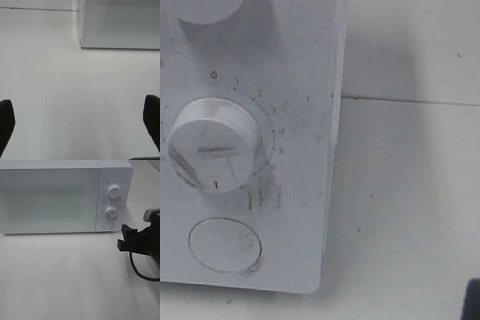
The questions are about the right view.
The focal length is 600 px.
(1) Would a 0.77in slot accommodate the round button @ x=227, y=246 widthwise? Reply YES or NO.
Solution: NO
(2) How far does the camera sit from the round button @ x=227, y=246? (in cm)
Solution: 28.7cm
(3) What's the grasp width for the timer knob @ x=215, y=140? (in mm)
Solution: 36mm
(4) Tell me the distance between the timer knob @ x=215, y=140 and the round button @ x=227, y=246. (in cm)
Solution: 7.3cm
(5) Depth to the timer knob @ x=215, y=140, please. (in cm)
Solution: 23.3cm
